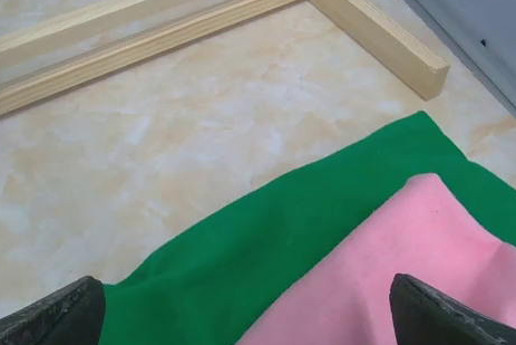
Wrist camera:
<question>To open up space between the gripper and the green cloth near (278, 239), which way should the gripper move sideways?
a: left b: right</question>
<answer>a</answer>
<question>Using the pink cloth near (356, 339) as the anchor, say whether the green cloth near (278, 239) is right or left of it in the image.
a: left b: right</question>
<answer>a</answer>
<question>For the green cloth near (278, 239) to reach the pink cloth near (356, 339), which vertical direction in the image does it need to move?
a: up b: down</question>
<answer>b</answer>
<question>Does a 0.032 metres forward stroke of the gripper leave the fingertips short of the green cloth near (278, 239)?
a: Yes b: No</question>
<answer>a</answer>
